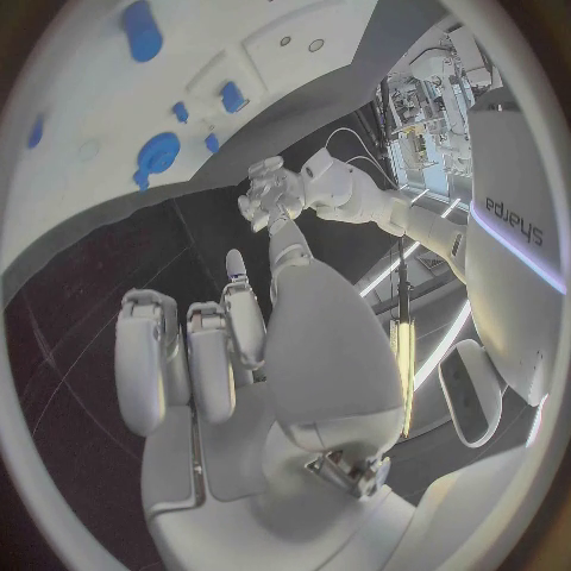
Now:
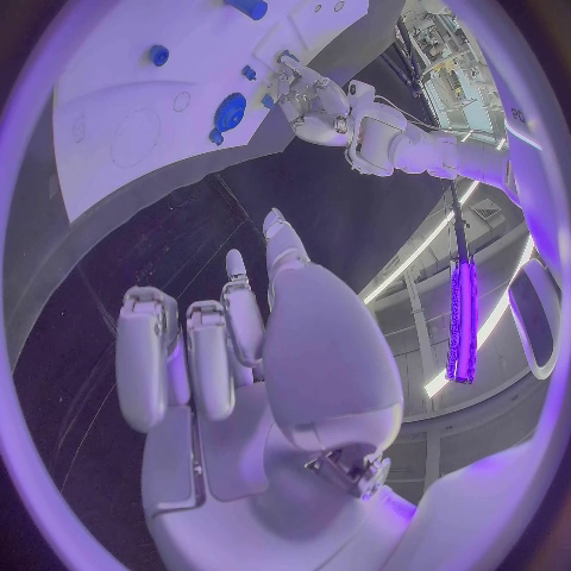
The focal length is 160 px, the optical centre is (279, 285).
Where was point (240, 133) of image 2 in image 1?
[176, 173]
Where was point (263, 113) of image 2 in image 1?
[206, 154]
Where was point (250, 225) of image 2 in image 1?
[194, 252]
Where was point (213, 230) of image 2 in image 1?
[153, 253]
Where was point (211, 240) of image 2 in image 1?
[149, 265]
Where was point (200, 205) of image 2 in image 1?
[143, 223]
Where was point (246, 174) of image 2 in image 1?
[197, 198]
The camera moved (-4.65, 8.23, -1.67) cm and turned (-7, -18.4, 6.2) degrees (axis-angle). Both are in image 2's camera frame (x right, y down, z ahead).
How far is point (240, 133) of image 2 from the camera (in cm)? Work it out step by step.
Same point in image 1: (176, 173)
Lens distortion: too large to triangulate
Depth ~ 29.9 cm
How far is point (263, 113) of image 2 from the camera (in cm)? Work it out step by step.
Same point in image 1: (206, 154)
Lens distortion: too large to triangulate
Depth ~ 29.3 cm
